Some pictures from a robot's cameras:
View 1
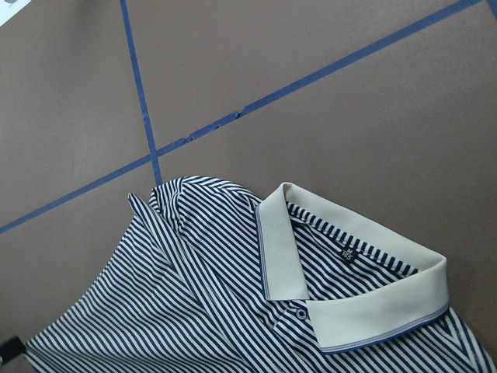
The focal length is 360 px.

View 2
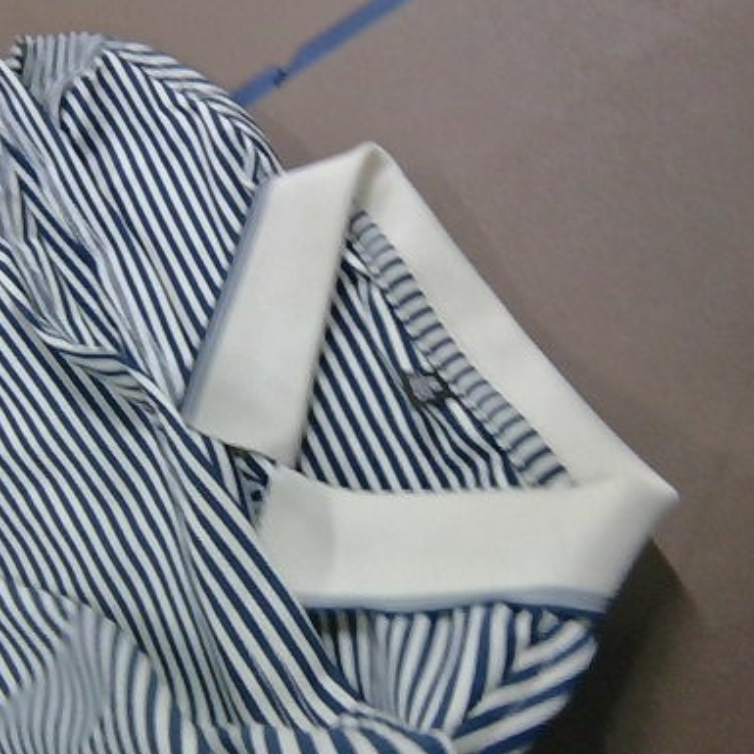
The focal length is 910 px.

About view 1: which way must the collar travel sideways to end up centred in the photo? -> Left
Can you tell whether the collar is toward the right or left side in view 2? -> Right
